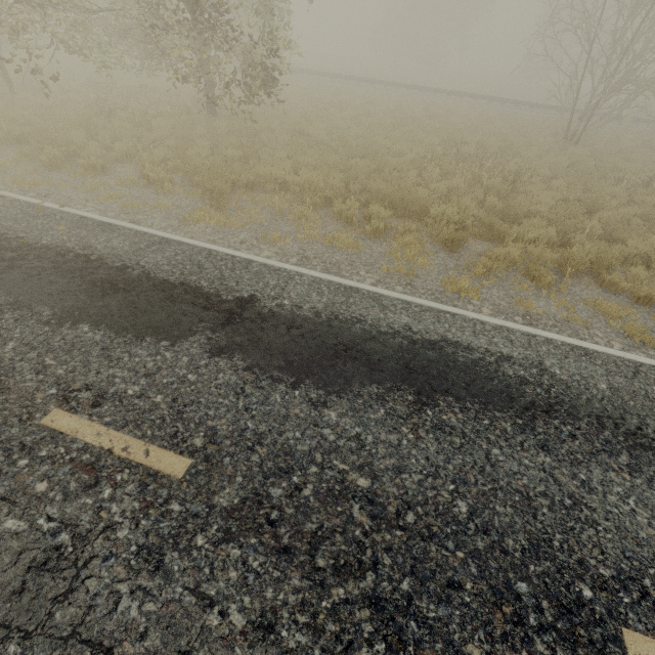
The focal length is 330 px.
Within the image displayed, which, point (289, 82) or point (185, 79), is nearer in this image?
point (185, 79)

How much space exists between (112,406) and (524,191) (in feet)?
38.7

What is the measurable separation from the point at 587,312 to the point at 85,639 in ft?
24.7

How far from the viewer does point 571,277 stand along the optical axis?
6.68 meters

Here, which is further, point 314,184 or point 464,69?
point 464,69

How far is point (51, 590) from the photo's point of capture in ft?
7.23

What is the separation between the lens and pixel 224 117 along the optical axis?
13.7 meters

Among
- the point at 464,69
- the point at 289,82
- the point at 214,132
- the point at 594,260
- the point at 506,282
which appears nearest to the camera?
the point at 506,282

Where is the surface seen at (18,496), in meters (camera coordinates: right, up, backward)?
(-2.44, -1.34, -2.59)

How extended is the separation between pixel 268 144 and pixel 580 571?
42.7ft

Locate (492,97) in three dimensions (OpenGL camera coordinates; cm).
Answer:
(1284, 1785, -2544)

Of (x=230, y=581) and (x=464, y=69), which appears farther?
(x=464, y=69)

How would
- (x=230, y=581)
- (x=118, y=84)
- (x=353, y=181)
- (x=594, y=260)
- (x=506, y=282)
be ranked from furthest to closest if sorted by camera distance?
1. (x=118, y=84)
2. (x=353, y=181)
3. (x=594, y=260)
4. (x=506, y=282)
5. (x=230, y=581)

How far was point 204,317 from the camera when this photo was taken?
4363 millimetres

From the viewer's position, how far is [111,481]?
2.73m

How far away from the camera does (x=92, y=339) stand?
12.7ft

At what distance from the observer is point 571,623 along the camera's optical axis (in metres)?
2.33

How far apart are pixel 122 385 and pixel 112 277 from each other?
7.16 ft

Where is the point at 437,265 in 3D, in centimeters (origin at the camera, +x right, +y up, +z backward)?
(219, 123, -652)

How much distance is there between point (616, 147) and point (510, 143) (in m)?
7.00

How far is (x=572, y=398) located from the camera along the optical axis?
397 centimetres

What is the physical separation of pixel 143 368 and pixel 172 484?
1.42 m
